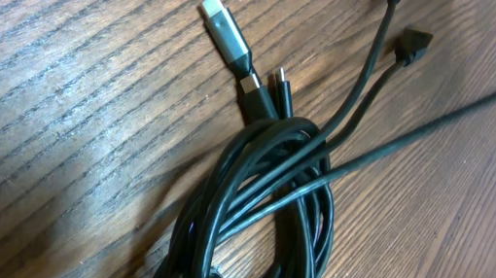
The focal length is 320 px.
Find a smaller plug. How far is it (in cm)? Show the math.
Position in the image: (413, 40)
Edge pixels: (398, 40), (425, 53)
Size in pixels = sqrt((425 - 398)**2 + (53 - 40)**2) = 30 px
True size ~ 1.9 cm
Distance = focal length * true size / size in pixels = 320 * 1.9 / 30 = 20.3 cm
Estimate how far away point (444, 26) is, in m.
0.24
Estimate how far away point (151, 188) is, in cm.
12.7
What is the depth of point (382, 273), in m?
0.20
